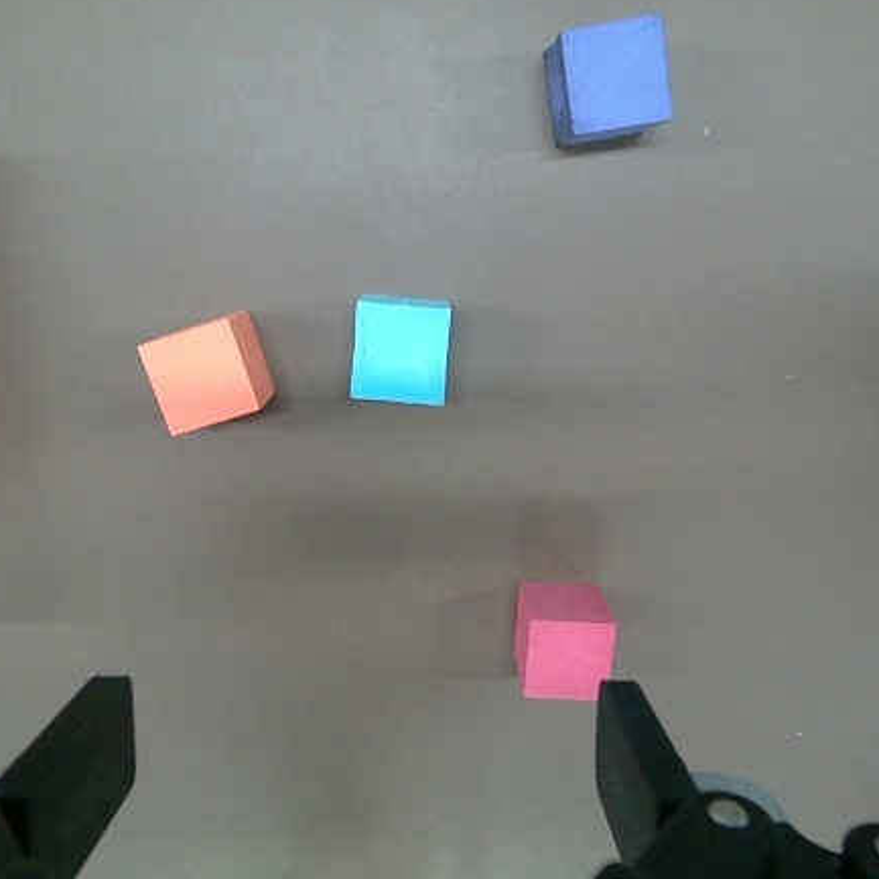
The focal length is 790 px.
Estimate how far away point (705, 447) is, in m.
0.560
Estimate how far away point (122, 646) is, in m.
0.591
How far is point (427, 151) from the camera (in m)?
0.515
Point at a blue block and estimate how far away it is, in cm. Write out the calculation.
Pixel: (607, 68)
Edges: (599, 25), (618, 137)
Apparent size = sqrt((618 - 599)^2 + (137 - 25)^2) = 114 px
Actual size ≈ 6.3 cm
Depth = focal length * actual size / apparent size = 790 * 6.3 / 114 = 43.7 cm
